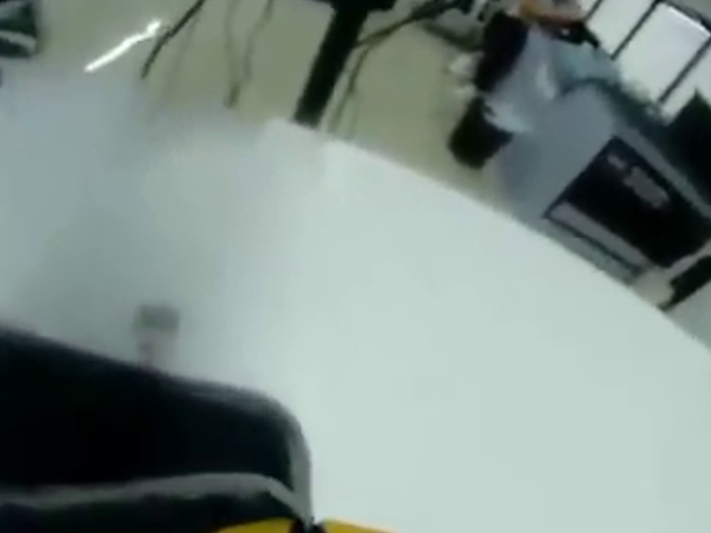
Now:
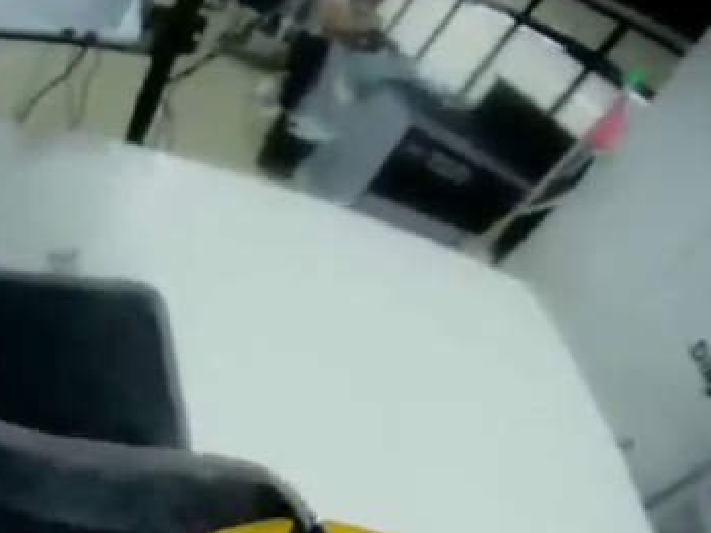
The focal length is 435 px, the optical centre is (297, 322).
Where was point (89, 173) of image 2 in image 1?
[231, 167]
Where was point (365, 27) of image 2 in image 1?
[565, 16]
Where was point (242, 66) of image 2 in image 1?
[435, 41]
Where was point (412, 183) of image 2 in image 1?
[607, 198]
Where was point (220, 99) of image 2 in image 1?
[411, 76]
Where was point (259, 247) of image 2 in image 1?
[470, 316]
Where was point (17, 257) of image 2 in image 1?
[91, 309]
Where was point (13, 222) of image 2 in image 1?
[97, 244]
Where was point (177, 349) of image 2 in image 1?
[320, 506]
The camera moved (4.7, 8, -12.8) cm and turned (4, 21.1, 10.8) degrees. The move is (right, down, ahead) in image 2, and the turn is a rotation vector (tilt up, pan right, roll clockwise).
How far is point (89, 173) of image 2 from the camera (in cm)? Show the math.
Match in image 1: (231, 167)
Lens distortion: too large to triangulate
Estimated depth ~ 37.2 cm
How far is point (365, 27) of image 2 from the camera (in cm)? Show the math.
Match in image 1: (565, 16)
Lens distortion: too large to triangulate
Estimated depth ~ 227.6 cm
